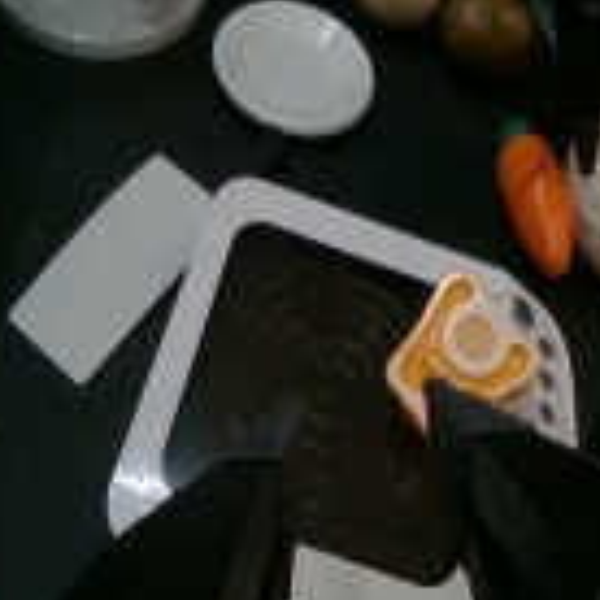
1. depth from camera for the spot at (319, 232)
In inches, please. Reply in plain English.
Depth: 12.8 inches.
2. From where this photo was taken, how far away is the spot at (123, 245)? In inches, please. Reply in plain English.
Roughly 13.5 inches from the viewpoint.
3. What depth would a depth sensor at the camera report for the spot at (110, 158)? In inches, please. Reply in plain English.
14.7 inches from the camera.
4. Please determine how far apart the spot at (89, 284) and the spot at (319, 232) are. In inches, please. Reply in plain English.
Straight line: 4.3 inches.
5. Can you tell me whether the spot at (89, 284) or the spot at (354, 406) is closer to the camera? Reply in plain English.
The nearer one is the spot at (354, 406).
6. Can you tell how far the spot at (332, 363) is from the camera? In inches, please. Reply in plain English.
The camera is 11.3 inches from the spot at (332, 363).
7. So how far is the spot at (354, 406) from the spot at (123, 245)? In inches, please. Reply in plain English.
My estimate is 5.3 inches.
8. Where along the depth axis is the spot at (67, 445), counting from the camera? In inches, please. Reply in plain English.
Roughly 11.3 inches.
